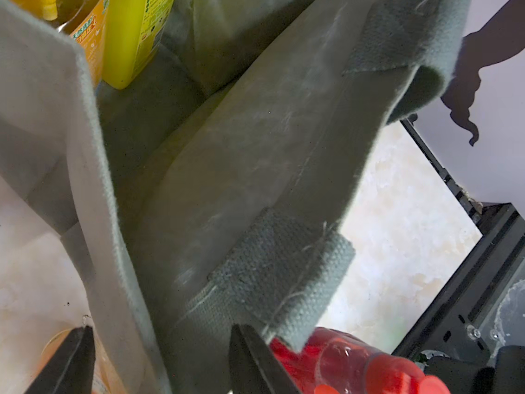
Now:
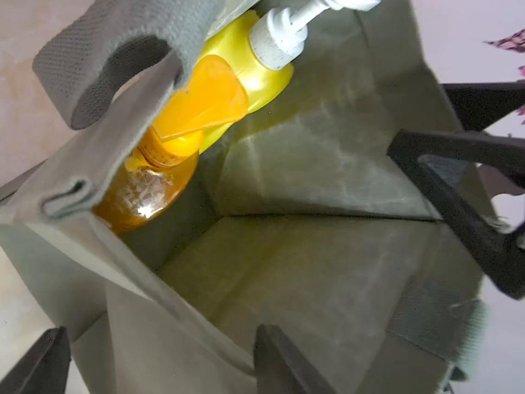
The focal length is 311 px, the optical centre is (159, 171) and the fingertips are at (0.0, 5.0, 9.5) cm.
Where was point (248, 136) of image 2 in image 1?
out of view
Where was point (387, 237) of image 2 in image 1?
out of view
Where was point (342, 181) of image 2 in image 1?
out of view
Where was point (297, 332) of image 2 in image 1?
[247, 126]
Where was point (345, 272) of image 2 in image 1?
[300, 47]
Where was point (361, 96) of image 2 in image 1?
out of view
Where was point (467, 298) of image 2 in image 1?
out of view
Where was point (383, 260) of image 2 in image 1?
[341, 12]
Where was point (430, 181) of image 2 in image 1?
out of view
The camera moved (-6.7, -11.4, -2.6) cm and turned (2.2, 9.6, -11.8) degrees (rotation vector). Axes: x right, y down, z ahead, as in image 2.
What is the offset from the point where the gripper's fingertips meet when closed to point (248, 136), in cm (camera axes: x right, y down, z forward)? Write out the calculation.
In image 1: out of view, so can't triangulate
Depth ≈ 31.6 cm
Right of the camera ≈ 9.0 cm
Down from the camera ≈ -3.3 cm
Offset = (right, down, depth) - fingertips = (9.0, -3.3, 31.6) - (0.0, 5.0, 9.5) = (9.0, -8.3, 22.1) cm
Would closing now pinch that exact spot? no
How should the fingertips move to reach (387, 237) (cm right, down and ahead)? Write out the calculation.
In image 1: out of view, so can't triangulate
Depth ≈ 22.0 cm
Right of the camera ≈ 16.1 cm
Down from the camera ≈ 4.4 cm
Offset = (right, down, depth) - fingertips = (16.1, 4.4, 22.0) - (0.0, 5.0, 9.5) = (16.1, -0.6, 12.5) cm
Would closing now pinch that exact spot? no
